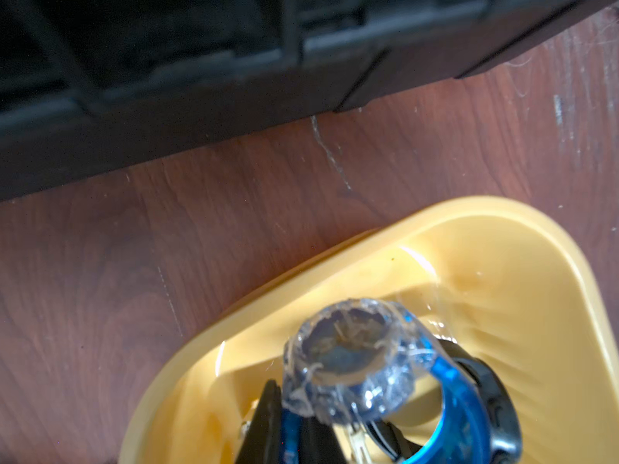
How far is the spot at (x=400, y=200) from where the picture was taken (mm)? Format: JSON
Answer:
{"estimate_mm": 152}
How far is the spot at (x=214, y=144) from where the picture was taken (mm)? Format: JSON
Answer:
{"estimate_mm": 130}
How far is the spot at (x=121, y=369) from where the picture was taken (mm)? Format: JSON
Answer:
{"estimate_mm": 129}
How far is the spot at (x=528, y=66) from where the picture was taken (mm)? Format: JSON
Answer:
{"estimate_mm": 163}
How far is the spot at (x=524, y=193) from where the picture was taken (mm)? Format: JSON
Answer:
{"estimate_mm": 168}
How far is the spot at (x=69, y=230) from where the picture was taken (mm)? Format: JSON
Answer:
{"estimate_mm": 120}
